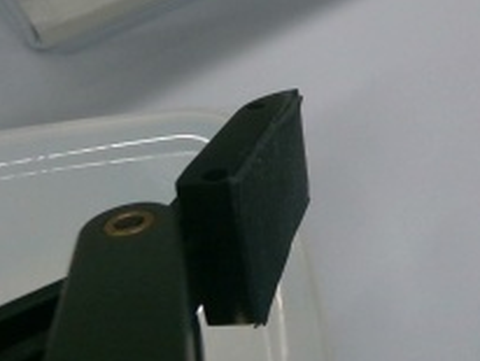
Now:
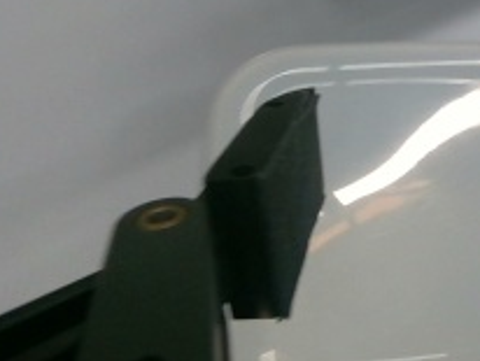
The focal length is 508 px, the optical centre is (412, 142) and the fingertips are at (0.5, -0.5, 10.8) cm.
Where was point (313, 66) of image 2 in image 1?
[13, 157]
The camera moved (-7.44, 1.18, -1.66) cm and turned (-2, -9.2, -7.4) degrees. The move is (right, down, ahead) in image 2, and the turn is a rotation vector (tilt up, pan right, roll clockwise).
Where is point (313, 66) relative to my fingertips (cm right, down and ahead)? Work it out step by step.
In image 1: (13, 157)
Lens distortion: small
Corrected for the turn = (13, 157) rotated by (2, 9.2, 7.4) degrees = (133, 97)
Disparity in x = 133 − 313 = -180 px
Pixels from centre = 133 − 412 = -279 px
Depth = (focal length × move right − pixels from centre × move ahead) / disparity = (508 × (-7.44) − (-279) × (-1.66)) / (-180) = (-3779.52 − 463.14) / (-180) = -4242.66 / (-180) = 23.6 cm
Right of the camera = (x − centre x) × depth / focal length = (313 − 412) × 23.6 / 508 = -4.6 cm
Down from the camera = (y − centre y) × depth / focal length = (66 − 142) × 23.6 / 508 = -3.5 cm
From the fingertips = (right, down, depth) − fingertips = (-4.6, -3.5, 23.6) − (0.5, -0.5, 10.8) = (-5.1, -3.0, 12.8) cm
Between the fingers? no
